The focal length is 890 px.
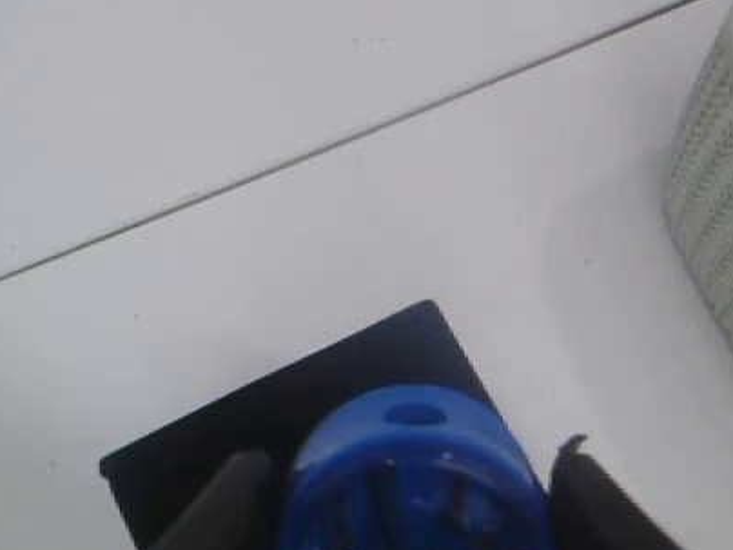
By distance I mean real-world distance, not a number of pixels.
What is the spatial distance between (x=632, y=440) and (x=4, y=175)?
0.222m

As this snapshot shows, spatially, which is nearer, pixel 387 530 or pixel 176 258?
pixel 387 530

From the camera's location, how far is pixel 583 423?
282mm

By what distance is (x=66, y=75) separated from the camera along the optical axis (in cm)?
31.6

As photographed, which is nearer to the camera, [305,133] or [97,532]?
[97,532]

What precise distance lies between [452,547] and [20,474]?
198 millimetres

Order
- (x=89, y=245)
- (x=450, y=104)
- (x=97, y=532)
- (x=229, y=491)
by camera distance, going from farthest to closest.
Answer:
(x=450, y=104), (x=89, y=245), (x=97, y=532), (x=229, y=491)

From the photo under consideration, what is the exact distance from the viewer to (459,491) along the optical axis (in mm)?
105

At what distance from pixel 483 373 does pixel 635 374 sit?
1.98 inches

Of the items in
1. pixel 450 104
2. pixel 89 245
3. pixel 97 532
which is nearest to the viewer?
pixel 97 532

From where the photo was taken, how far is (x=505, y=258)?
0.301 metres

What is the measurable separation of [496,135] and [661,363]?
0.321ft

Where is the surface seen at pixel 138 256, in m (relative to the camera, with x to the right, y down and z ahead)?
(-0.074, -0.006, 0.294)

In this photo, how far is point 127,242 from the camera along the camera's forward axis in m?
0.295

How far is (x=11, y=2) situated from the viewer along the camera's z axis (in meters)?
0.325

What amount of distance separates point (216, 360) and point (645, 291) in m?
0.144

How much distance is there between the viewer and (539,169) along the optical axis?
1.031ft

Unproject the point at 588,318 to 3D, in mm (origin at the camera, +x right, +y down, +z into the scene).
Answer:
(74, 14, 295)

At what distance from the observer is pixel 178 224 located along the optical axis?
29.9 cm

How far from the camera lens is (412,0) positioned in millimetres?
336

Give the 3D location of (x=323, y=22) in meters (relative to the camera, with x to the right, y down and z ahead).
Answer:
(-0.016, -0.093, 0.330)

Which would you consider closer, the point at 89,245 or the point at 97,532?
the point at 97,532

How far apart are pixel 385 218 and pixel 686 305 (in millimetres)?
106
